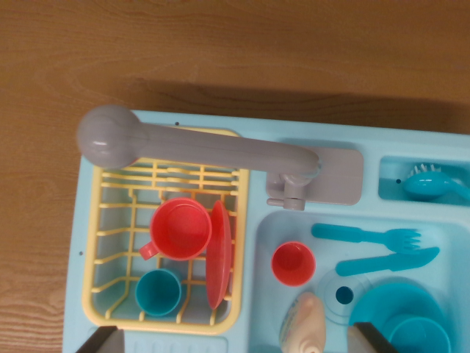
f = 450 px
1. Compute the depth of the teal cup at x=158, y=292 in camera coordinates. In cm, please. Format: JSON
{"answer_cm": 44.3}
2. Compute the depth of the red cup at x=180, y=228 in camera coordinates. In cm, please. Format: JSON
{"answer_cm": 45.8}
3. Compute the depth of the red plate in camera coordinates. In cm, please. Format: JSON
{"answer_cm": 40.6}
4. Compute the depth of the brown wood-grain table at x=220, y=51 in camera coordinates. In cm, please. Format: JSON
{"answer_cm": 52.0}
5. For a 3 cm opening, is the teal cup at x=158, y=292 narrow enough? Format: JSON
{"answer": false}
